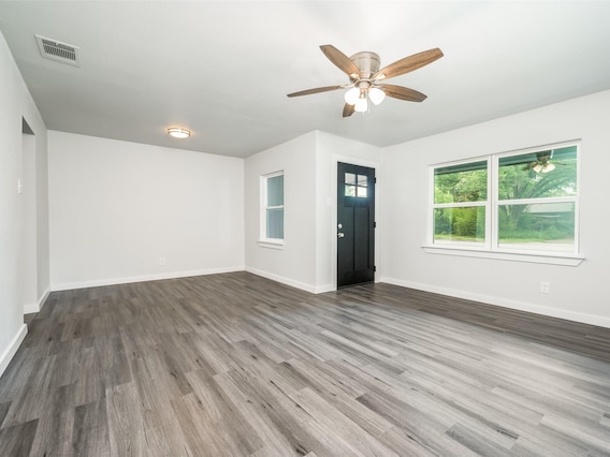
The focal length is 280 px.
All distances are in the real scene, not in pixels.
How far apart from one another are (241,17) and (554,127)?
3658 mm

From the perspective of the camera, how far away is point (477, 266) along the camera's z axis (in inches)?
154

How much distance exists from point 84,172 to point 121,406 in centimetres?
450

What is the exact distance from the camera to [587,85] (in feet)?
9.02

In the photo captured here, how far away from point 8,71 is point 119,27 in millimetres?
1152

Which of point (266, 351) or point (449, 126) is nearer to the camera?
point (266, 351)

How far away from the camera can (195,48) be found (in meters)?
2.35

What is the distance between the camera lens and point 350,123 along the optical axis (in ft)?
13.1

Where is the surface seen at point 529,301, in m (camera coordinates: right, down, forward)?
(2.85, 0.93, 3.41)

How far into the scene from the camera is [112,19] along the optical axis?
2.04 meters

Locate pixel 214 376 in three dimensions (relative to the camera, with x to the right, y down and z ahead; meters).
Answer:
(-0.66, 1.07, 2.05)

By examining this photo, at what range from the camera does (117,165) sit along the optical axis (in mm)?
5077

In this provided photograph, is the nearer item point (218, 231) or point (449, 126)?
point (449, 126)

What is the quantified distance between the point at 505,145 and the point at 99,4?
174 inches

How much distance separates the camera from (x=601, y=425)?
58.6 inches

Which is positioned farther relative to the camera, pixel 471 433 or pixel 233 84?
pixel 233 84

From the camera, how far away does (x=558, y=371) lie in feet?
6.67

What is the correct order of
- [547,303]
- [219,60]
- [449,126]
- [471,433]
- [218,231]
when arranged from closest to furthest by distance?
[471,433]
[219,60]
[547,303]
[449,126]
[218,231]

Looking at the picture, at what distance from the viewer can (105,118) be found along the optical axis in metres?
3.98

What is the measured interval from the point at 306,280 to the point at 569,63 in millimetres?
3944

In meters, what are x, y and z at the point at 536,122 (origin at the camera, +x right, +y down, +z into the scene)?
(2.88, -1.31, 3.34)

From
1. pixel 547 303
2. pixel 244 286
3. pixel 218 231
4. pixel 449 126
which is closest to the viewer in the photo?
pixel 547 303

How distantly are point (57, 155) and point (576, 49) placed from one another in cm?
665
